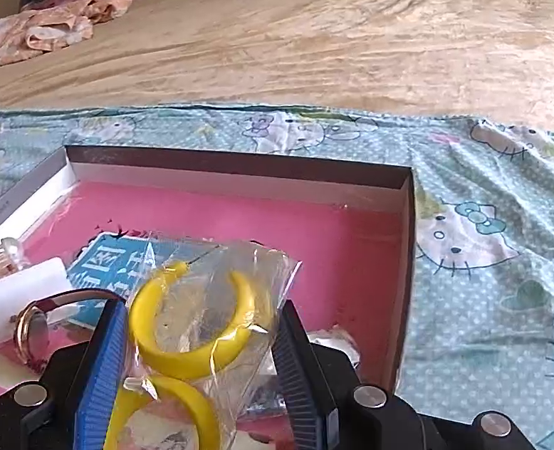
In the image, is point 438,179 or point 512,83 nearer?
point 438,179

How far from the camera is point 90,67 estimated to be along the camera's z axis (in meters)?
0.68

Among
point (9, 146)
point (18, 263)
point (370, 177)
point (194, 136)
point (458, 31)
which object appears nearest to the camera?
point (18, 263)

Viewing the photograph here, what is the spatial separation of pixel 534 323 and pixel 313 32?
2.003ft

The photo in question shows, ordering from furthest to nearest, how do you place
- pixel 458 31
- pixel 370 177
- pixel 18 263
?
pixel 458 31
pixel 370 177
pixel 18 263

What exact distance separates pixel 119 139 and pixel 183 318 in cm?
37.3

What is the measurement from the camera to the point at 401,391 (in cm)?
20.1

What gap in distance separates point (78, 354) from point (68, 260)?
0.23 meters

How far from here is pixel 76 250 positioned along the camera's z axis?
298mm

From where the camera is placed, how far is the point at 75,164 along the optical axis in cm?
36.7

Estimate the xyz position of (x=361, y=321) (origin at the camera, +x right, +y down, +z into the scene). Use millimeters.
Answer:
(48, 53, 236)

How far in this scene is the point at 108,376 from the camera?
0.09 metres

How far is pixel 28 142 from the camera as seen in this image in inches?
18.10

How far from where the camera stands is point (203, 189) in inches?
13.34

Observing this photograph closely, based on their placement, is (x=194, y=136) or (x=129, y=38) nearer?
(x=194, y=136)

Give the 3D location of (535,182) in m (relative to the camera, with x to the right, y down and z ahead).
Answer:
(0.217, -0.031, 0.316)

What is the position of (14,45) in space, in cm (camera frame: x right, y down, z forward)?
(-65.3, -45.9, 89.8)

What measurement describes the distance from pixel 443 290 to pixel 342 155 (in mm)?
164

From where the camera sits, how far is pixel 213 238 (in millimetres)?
297

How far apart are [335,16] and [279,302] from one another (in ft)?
2.52

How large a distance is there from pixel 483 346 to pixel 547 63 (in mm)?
540

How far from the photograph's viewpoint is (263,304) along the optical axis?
0.377 feet
